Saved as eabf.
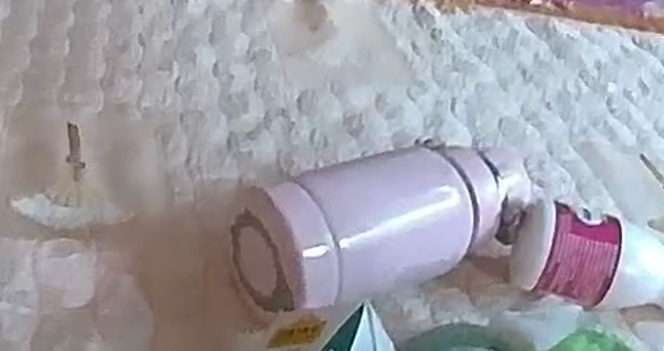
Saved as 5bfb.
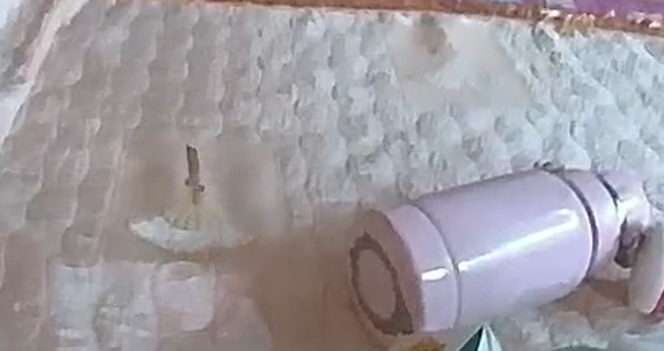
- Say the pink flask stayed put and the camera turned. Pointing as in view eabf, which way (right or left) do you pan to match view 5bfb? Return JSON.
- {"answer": "left"}
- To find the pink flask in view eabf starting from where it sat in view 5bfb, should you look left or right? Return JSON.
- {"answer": "left"}
